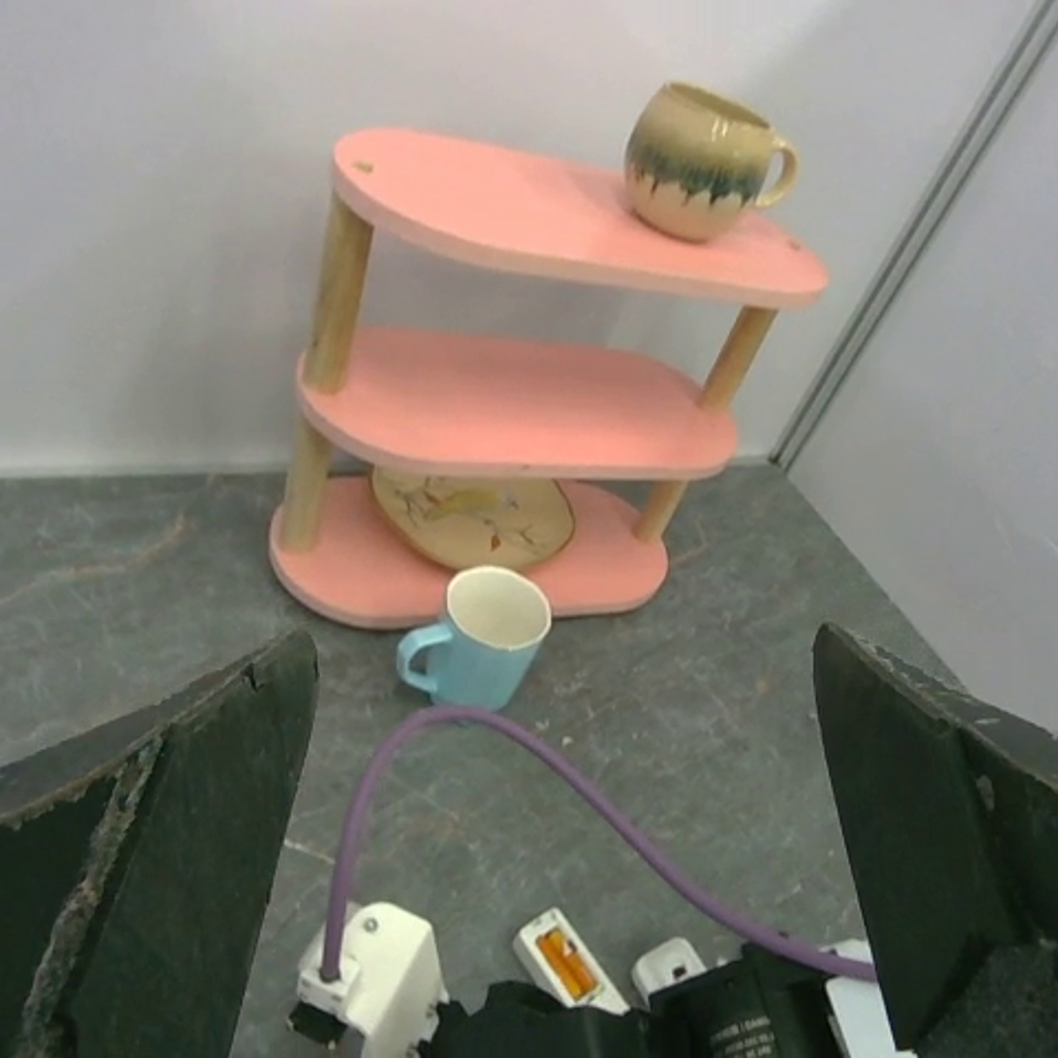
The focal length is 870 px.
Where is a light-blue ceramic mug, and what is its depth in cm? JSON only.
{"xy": [479, 651], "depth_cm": 62.3}
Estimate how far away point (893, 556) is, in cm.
107.1
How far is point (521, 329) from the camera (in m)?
0.899
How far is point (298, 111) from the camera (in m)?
0.655
